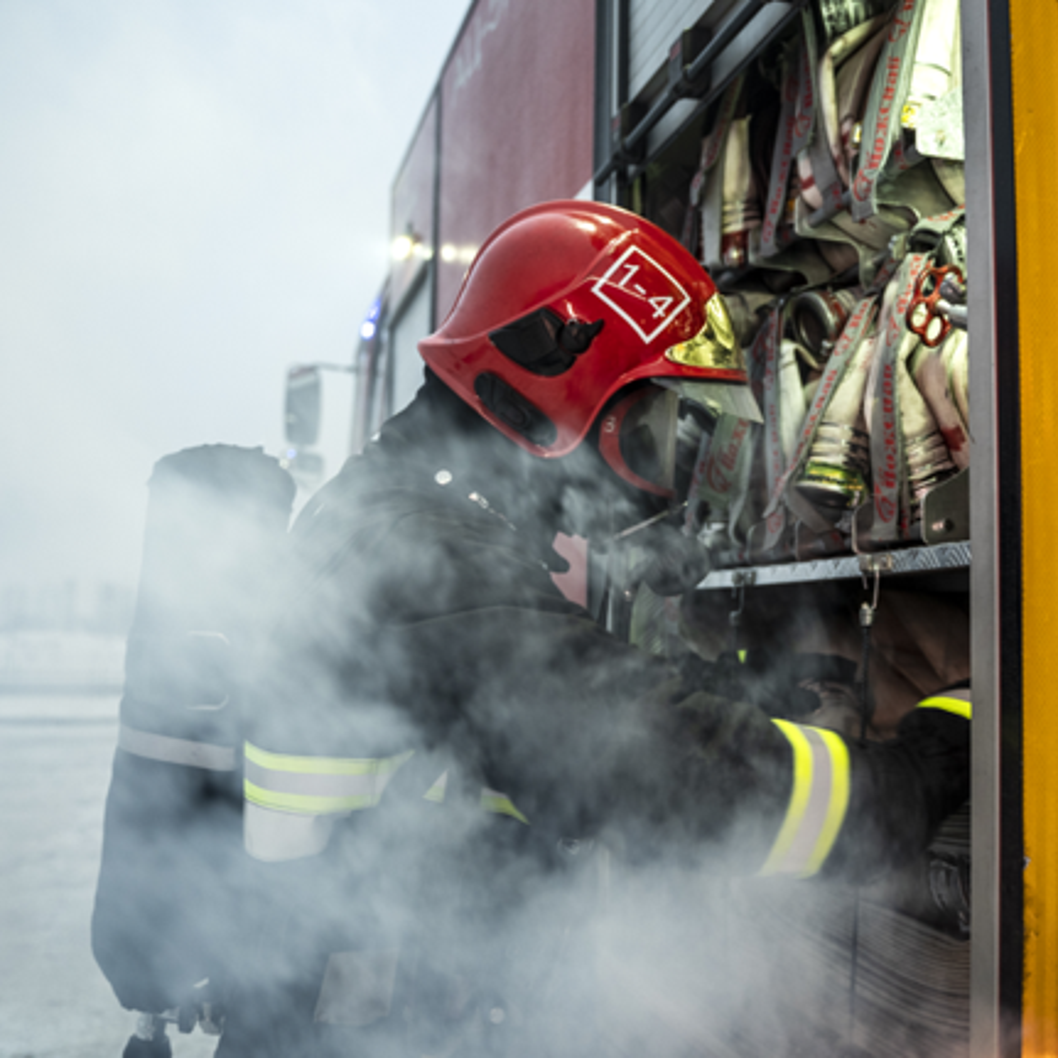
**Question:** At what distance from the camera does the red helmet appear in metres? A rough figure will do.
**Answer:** ~1.21 meters

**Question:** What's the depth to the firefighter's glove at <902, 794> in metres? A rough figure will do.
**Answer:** ~0.95 meters

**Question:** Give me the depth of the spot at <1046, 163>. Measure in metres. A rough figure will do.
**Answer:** ~0.86 meters

